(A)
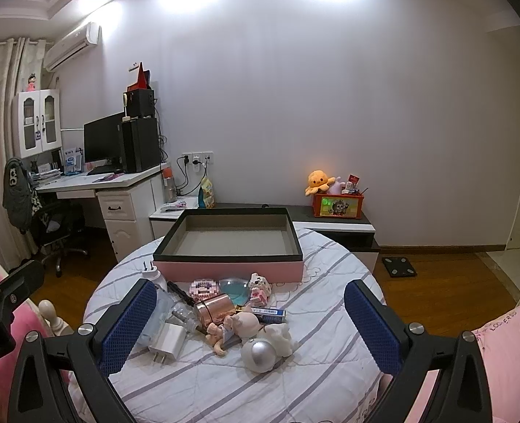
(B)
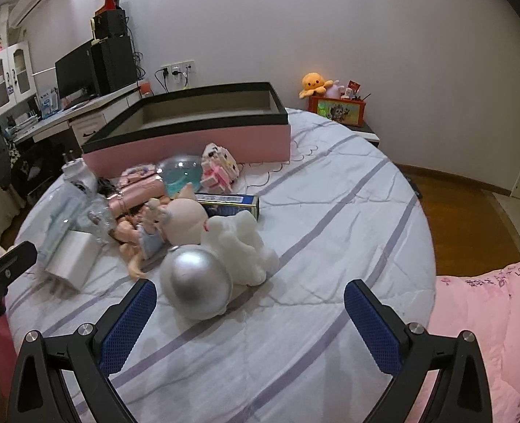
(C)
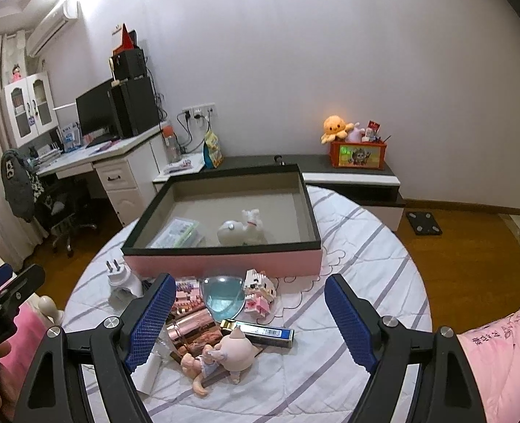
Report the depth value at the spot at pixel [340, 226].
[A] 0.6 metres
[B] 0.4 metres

B

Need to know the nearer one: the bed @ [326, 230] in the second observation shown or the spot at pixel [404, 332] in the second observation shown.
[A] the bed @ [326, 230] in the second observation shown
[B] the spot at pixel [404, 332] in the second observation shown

B

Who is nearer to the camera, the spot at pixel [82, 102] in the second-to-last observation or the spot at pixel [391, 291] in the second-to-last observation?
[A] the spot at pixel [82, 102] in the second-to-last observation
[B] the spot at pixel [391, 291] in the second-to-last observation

B

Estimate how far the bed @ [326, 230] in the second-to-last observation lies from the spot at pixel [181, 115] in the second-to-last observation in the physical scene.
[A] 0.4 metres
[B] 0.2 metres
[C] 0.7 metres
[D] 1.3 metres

A

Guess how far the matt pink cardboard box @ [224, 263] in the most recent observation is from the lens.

0.3 metres

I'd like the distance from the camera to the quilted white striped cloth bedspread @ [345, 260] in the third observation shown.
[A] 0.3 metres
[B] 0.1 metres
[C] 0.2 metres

A

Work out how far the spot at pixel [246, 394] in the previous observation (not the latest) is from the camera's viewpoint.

0.1 metres

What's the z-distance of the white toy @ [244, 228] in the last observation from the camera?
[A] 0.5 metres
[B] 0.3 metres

B

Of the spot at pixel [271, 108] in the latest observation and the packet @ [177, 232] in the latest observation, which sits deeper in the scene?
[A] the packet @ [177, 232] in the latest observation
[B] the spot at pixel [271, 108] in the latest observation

B

